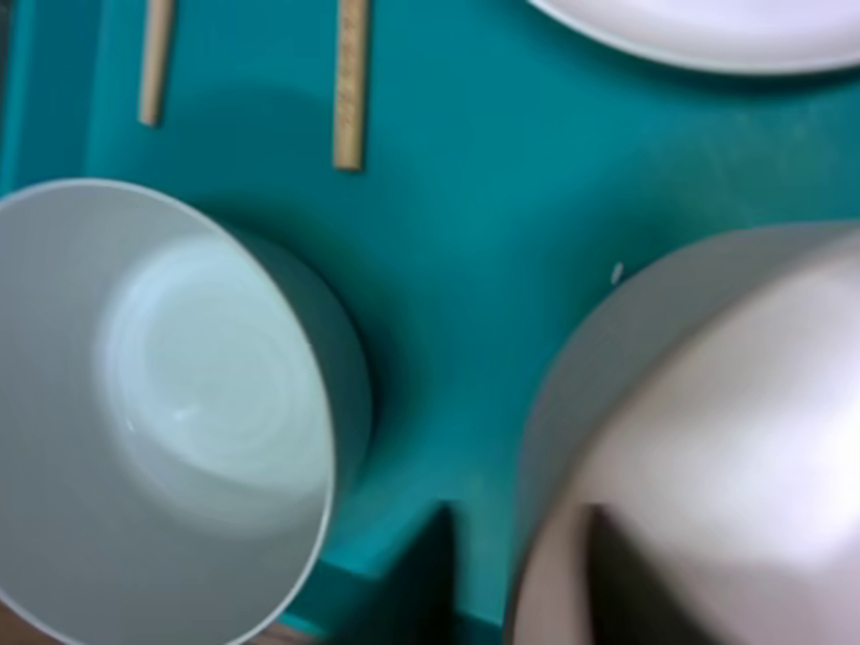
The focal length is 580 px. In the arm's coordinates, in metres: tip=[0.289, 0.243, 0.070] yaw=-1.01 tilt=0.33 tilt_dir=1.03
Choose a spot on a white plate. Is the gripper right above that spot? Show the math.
White plate: pixel (740, 36)
Where the gripper would land: (558, 408)
Error right in the picture ≈ 0.044 m
Error up in the picture ≈ 0.096 m
Picture right, in the arm's axes = (cos(yaw), sin(yaw)) = (cos(-1.01), sin(-1.01)) = (0.532, -0.847)
Picture up, in the arm's axes = (-sin(yaw), cos(yaw)) = (0.847, 0.532)
Move = error right × picture right + error up × picture up = 0.044 × (0.532, -0.847) + 0.096 × (0.847, 0.532) = (0.105, 0.014) m
New position = tip + move = (0.289, 0.243) + (0.105, 0.014) = (0.394, 0.257) m
Length of the move = √(0.105² + 0.014²) = 0.106 m
Lined up (within 0.02 m)? 0.106 ≥ 0.02, so no
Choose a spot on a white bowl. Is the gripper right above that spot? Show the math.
White bowl: pixel (154, 447)
Where the gripper would land: (558, 408)
Error right in the picture ≈ -0.130 m
Error up in the picture ≈ -0.020 m
Picture right, in the arm's axes = (cos(yaw), sin(yaw)) = (cos(-1.01), sin(-1.01)) = (0.532, -0.847)
Picture up, in the arm's axes = (-sin(yaw), cos(yaw)) = (0.847, 0.532)
Move = error right × picture right + error up × picture up = -0.130 × (0.532, -0.847) + (-0.020) × (0.847, 0.532) = (-0.086, 0.099) m
New position = tip + move = (0.289, 0.243) + (-0.086, 0.099) = (0.203, 0.342) m
Length of the move = √((-0.086)² + 0.099²) = 0.131 m
Lined up (within 0.02 m)? 0.131 ≥ 0.02, so no
